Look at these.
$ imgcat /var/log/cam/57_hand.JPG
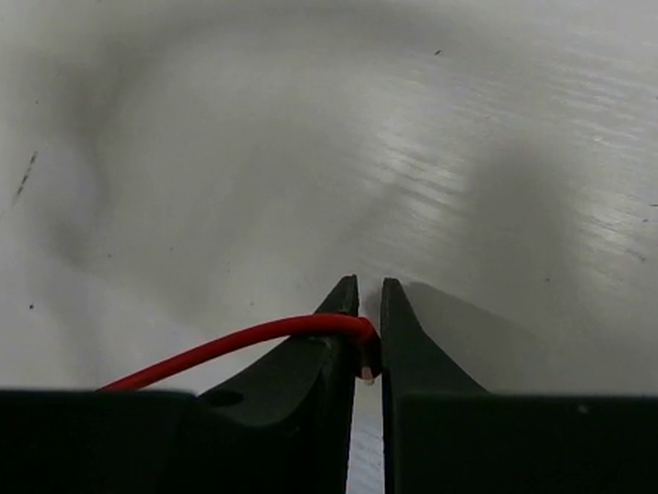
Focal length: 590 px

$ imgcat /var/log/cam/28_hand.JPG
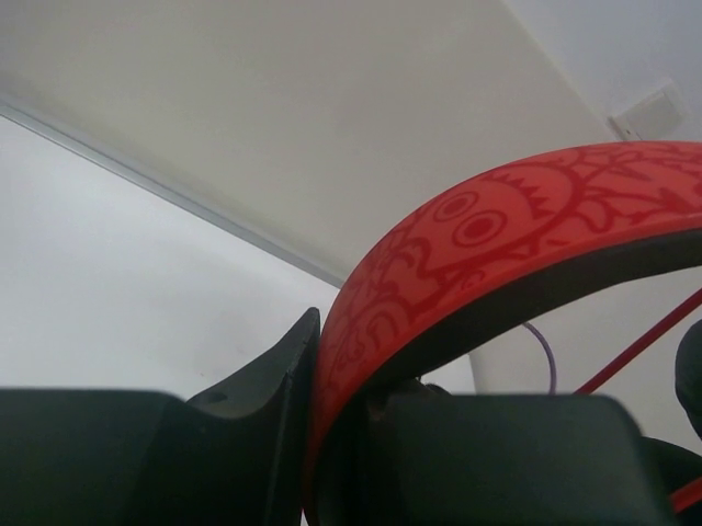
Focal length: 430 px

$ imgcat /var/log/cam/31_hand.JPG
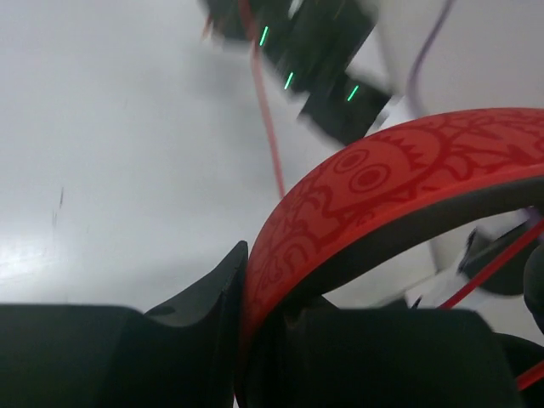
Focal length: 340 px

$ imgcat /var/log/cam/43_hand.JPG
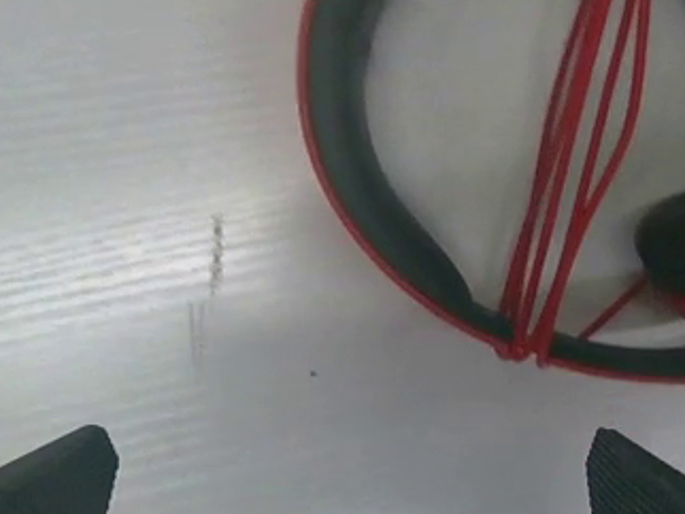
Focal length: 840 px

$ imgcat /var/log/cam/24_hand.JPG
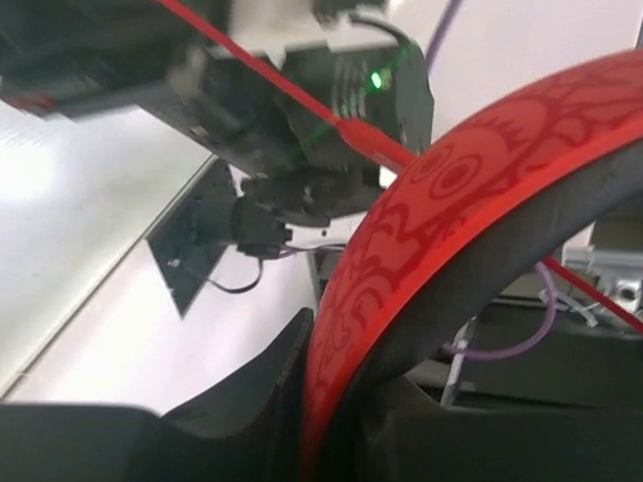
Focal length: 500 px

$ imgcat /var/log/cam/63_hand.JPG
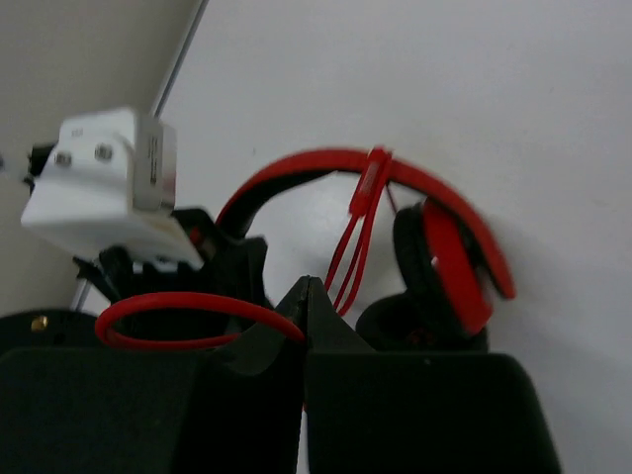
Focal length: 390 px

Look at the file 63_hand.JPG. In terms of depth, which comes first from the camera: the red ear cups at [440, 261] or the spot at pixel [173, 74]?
The red ear cups at [440, 261].
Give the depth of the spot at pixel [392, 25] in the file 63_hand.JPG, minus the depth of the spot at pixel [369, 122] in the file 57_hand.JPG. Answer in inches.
8.5 inches.
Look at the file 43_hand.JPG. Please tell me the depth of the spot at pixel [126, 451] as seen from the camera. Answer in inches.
Roughly 10.8 inches.
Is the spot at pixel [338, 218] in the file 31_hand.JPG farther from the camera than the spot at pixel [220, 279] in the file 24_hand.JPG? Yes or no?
No.
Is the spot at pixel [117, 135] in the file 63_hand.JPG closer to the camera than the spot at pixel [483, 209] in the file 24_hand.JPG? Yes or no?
No.
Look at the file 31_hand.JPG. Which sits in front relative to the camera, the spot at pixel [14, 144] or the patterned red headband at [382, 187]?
The patterned red headband at [382, 187].
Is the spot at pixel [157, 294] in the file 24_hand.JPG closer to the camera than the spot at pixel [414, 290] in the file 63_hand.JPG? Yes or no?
No.
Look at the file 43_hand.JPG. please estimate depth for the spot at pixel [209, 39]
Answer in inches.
Roughly 10.8 inches.
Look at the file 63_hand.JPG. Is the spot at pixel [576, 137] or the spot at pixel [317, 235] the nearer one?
The spot at pixel [576, 137].
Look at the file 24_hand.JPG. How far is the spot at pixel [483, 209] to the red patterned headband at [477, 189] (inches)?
Roughly 0.2 inches.
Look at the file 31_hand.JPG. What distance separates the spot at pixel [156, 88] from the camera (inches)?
Roughly 19.7 inches.
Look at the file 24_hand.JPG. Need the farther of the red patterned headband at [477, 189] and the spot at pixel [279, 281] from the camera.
The spot at pixel [279, 281].
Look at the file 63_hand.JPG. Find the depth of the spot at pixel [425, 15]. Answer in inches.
Roughly 14.3 inches.
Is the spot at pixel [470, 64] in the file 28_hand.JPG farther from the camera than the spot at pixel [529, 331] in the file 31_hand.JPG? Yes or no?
No.
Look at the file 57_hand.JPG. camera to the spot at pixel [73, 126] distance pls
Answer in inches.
Roughly 8.8 inches.
